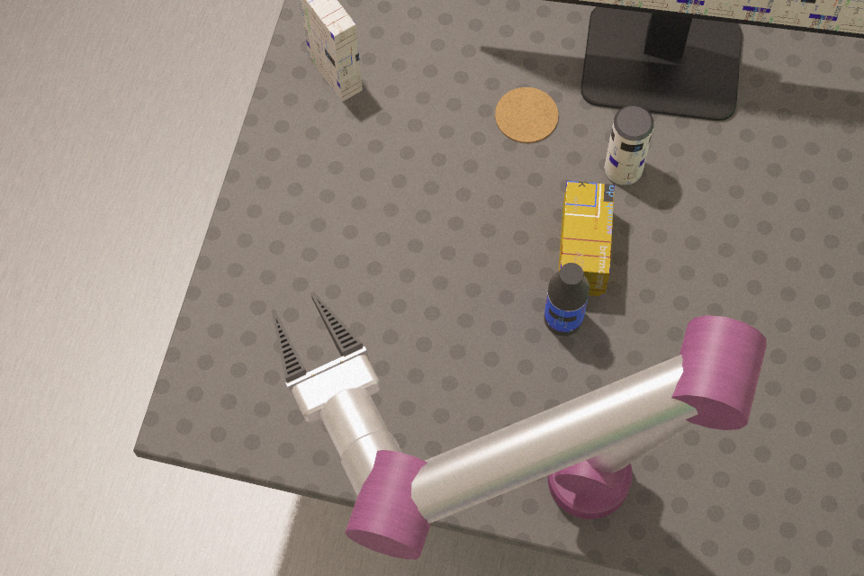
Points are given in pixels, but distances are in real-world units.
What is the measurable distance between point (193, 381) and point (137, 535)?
32.98 inches

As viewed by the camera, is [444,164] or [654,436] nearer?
[654,436]

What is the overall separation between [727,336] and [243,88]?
1824mm

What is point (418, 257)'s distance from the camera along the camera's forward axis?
2039 mm

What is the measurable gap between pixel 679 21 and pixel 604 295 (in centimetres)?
39.7

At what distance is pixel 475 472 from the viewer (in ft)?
4.88

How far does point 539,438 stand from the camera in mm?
1478

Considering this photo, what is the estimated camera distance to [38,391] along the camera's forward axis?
2825 mm

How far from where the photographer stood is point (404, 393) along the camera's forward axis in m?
1.96

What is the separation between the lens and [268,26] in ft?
10.32

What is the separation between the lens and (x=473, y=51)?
2170 millimetres

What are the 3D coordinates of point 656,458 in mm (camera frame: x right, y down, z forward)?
(287, 218, 1922)

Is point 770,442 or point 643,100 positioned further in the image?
point 643,100

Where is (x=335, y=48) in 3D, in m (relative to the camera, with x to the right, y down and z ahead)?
(-0.129, -0.321, 2.012)

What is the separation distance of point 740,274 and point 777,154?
19.4 cm

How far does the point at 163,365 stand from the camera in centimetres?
198.0
